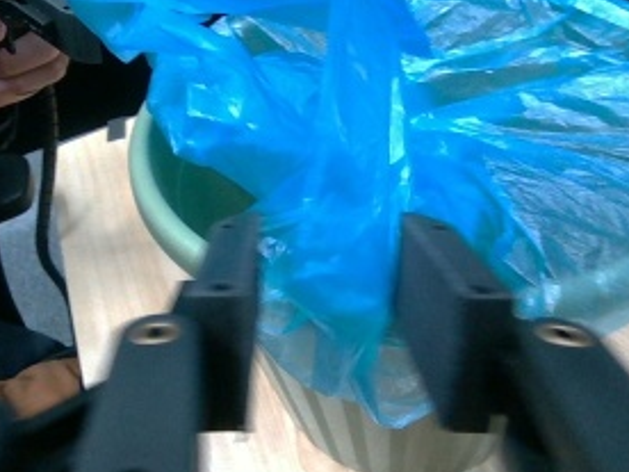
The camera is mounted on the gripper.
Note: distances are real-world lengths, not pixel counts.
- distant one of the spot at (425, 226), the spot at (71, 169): The spot at (71, 169)
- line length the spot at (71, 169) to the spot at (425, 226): 0.53 m
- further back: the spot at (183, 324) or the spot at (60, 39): The spot at (60, 39)
